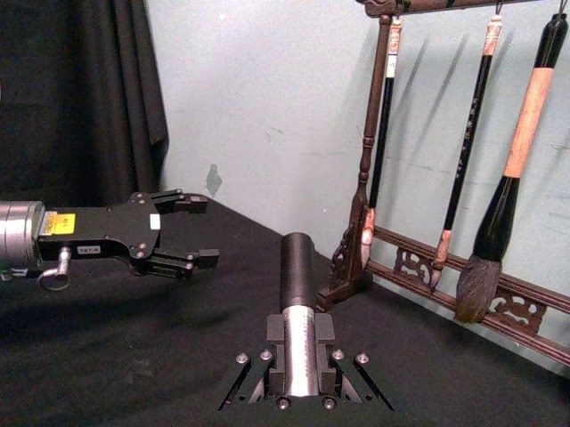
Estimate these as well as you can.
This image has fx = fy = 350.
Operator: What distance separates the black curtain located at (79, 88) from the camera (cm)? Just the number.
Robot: 80.9
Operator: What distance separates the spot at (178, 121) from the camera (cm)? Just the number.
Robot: 85.5
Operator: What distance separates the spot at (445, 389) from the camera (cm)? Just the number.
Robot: 32.2
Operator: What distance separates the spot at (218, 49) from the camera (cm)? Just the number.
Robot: 66.8
